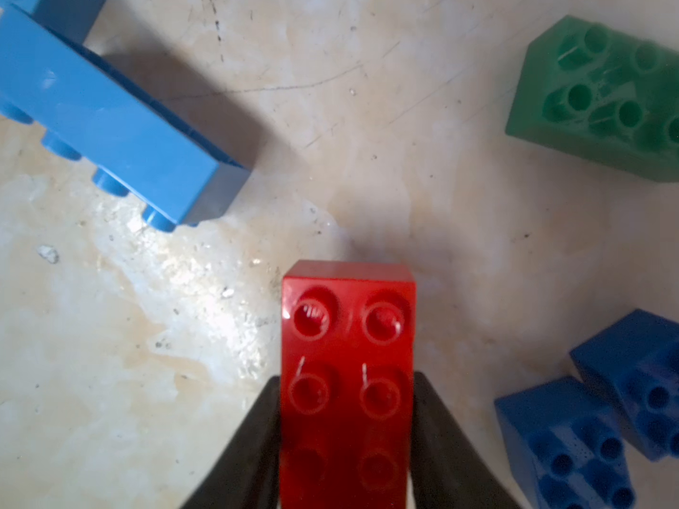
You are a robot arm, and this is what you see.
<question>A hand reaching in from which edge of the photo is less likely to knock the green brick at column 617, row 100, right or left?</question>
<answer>left</answer>
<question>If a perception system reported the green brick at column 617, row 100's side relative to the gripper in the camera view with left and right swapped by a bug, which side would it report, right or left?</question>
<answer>left</answer>
